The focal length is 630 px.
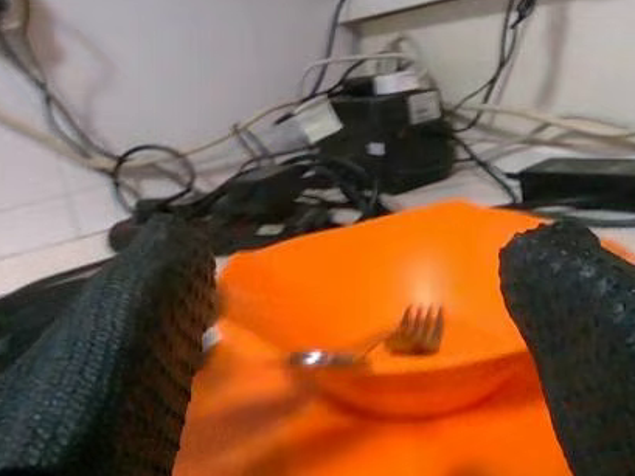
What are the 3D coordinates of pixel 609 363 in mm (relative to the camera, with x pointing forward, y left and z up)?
(72, -34, -15)

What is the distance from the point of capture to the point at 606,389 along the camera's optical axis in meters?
0.07

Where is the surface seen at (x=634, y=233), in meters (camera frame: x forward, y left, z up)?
(0.467, -0.242, 0.004)

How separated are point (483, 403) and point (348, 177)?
1.351ft

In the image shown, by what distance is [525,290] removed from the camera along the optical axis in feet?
0.31

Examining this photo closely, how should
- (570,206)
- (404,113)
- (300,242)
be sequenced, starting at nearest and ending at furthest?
(300,242) → (570,206) → (404,113)

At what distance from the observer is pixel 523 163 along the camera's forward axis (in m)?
0.65

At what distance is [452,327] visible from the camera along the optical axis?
0.35 metres

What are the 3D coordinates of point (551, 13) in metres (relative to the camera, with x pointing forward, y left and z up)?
(0.592, -0.232, 0.223)

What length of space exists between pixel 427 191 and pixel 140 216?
31.1 centimetres

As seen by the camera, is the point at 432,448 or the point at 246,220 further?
the point at 246,220

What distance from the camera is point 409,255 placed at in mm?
389

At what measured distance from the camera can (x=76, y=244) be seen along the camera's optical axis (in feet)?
2.39

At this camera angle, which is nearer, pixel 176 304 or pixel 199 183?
pixel 176 304

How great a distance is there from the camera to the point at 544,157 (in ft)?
2.06

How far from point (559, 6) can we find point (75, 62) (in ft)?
1.75

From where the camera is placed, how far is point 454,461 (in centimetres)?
25.1

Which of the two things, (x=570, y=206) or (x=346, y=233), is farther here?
(x=570, y=206)

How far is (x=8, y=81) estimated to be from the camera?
678 millimetres

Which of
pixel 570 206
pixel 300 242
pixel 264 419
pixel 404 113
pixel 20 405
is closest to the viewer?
pixel 20 405

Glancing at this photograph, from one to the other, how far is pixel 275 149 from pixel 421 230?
1.547 feet

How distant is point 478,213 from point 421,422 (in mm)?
144

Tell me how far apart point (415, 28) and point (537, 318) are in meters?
0.75
